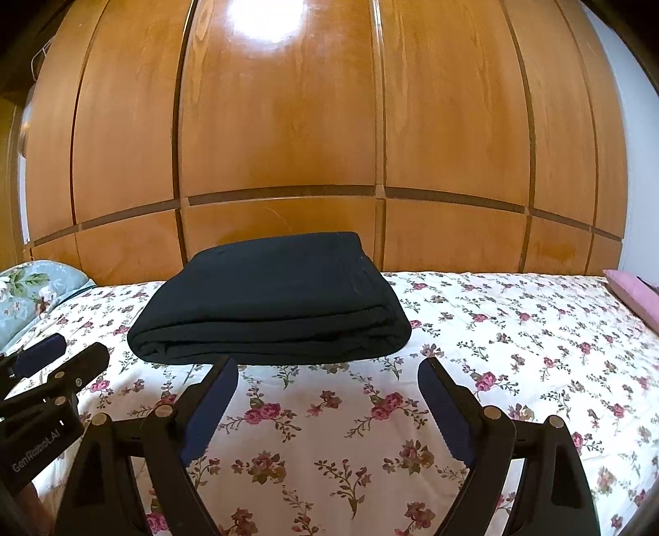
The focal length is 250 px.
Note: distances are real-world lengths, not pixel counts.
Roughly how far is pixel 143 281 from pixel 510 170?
0.875 metres

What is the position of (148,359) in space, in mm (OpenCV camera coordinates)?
(-202, 85, 222)

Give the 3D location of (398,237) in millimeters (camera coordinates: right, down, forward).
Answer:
(133, -90, 472)

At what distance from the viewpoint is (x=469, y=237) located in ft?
1.552

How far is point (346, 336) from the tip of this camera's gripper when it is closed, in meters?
0.107

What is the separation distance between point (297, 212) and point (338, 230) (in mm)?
83

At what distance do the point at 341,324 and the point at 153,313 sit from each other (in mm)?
202

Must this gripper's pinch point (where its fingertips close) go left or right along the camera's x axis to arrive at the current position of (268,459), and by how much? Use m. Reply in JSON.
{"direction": "left", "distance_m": 0.043}

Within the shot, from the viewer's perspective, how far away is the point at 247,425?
0.167 metres

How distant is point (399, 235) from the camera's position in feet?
1.543

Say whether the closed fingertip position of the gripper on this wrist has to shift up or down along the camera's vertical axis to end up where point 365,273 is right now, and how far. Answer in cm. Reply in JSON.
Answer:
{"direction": "up", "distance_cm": 4.8}

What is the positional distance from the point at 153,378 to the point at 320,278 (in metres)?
0.213

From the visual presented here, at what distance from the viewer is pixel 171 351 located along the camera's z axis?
0.734 feet

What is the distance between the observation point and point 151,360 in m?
0.223

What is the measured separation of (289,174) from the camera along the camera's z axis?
16.66 inches

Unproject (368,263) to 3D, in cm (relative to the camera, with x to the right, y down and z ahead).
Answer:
(5.0, -2.6, 31.9)

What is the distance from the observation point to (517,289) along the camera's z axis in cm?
37.6

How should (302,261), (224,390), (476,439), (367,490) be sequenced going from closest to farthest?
(476,439) → (224,390) → (367,490) → (302,261)

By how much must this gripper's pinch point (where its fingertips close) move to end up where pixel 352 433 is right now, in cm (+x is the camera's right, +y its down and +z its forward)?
(1.6, 7.3, 3.4)

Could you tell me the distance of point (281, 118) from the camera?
38.4 centimetres

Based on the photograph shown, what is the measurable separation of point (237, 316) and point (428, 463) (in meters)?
0.199

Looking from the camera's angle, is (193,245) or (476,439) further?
(193,245)

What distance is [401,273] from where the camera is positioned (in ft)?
1.478

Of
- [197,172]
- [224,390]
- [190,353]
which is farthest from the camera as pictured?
[197,172]

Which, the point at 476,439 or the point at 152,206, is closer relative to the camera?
the point at 476,439

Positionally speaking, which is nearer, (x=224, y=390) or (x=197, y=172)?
(x=224, y=390)

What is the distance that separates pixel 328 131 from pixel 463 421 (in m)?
0.463
